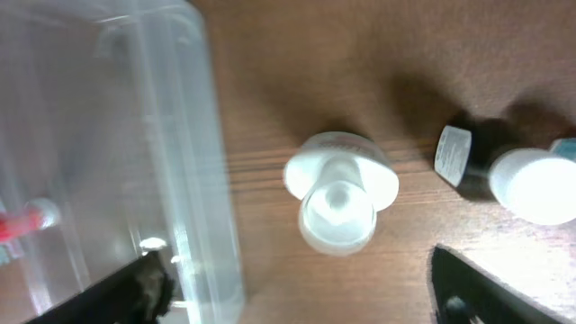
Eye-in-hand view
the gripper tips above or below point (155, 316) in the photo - Above
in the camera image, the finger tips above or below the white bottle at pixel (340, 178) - Below
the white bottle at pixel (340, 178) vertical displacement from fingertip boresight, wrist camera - Up by 1.1 centimeters
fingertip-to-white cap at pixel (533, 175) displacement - Right by 10.4 centimeters; up by 1.5 centimeters; forward by 3.7 centimeters
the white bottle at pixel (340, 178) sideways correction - Right by 2.4 centimeters
